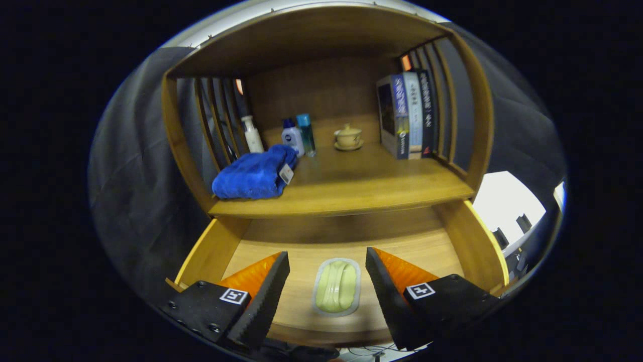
Which of the pale green soap dish at (x=337, y=287) or the countertop at (x=351, y=186) is the shorter distance from the camera? Tell me briefly. -> The pale green soap dish.
Which of the point at (x=357, y=94) or the open drawer at (x=211, y=251) is the shorter distance from the camera? Tell me briefly. -> The open drawer at (x=211, y=251).
Which of the point at (x=422, y=96) or the point at (x=222, y=110) is the shorter distance from the camera? Tell me briefly. -> The point at (x=422, y=96).
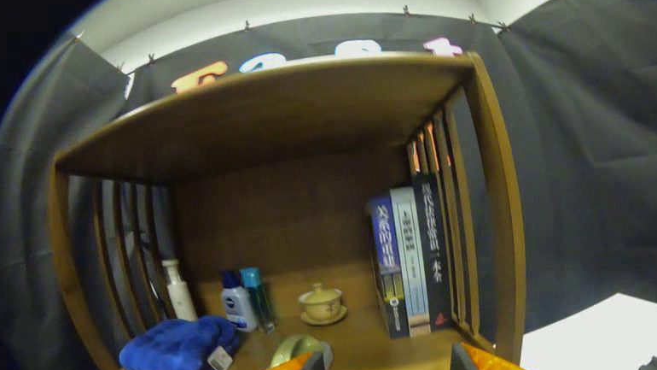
Which of the cream teacup at (x=322, y=301) or the books at (x=409, y=260) is the shorter distance from the camera? Tell me briefly. -> The books.
Which of the deep blue towel at (x=175, y=349) or the brown wooden cabinet at (x=495, y=204) is the shorter distance from the camera? Tell me briefly. -> The brown wooden cabinet.
Which of the point at (x=552, y=247) or the point at (x=379, y=122) is the shorter distance from the camera? Tell me briefly. -> The point at (x=379, y=122).
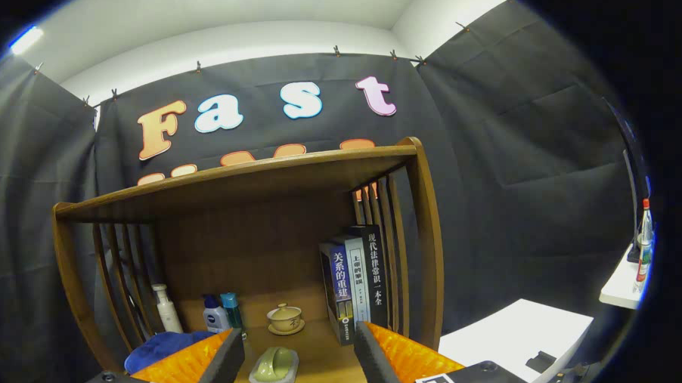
Which of the countertop at (x=325, y=380) or the wooden cabinet at (x=258, y=251) is the shorter distance from the camera? Tell me briefly. -> The countertop.
Which of the point at (x=465, y=154) or the saucer at (x=292, y=332) is the shorter distance from the camera? Tell me briefly. -> The saucer at (x=292, y=332).
Which of the point at (x=507, y=239) or the white pump bottle at (x=167, y=308) is the shorter distance from the camera? Tell me briefly. -> The white pump bottle at (x=167, y=308).
